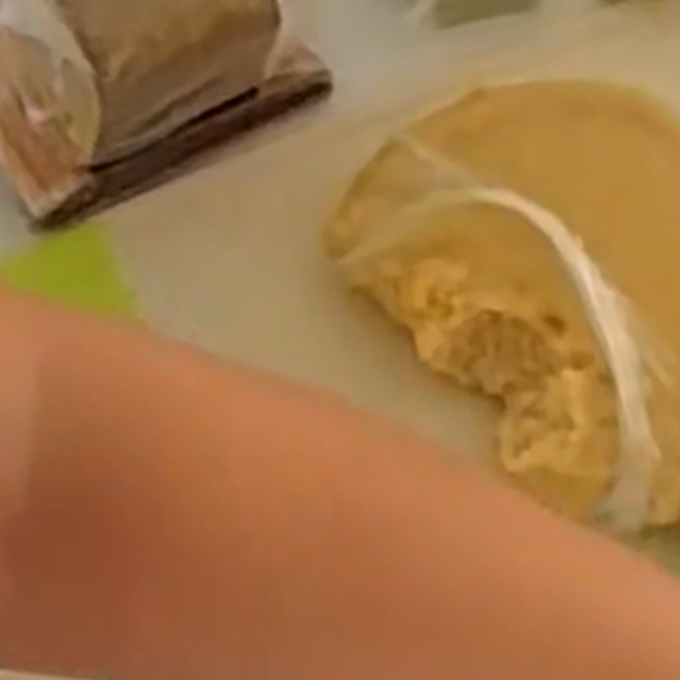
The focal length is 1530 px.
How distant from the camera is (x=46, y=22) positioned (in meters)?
0.506

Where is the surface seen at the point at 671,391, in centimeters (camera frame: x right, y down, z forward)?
(11.0, 1.7, 52.6)

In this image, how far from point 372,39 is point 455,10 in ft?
0.128

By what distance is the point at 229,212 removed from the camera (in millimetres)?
608

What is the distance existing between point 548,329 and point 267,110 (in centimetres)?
15.1

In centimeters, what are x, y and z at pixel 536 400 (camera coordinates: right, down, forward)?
(6.6, 2.1, 53.4)

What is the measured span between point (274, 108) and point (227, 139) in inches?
0.90

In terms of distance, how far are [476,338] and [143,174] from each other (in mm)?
147

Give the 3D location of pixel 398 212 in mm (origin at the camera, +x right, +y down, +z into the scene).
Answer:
(20, -45, 541)

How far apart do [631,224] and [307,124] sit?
0.137 metres

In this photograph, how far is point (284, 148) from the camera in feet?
2.013

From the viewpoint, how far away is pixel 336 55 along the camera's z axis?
2.021ft

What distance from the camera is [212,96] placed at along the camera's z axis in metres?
0.573

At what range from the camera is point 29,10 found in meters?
0.505

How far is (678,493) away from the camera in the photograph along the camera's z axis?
0.516 m

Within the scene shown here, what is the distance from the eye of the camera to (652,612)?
14.00 inches

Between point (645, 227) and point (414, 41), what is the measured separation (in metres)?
0.130

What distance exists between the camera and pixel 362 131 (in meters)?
0.617
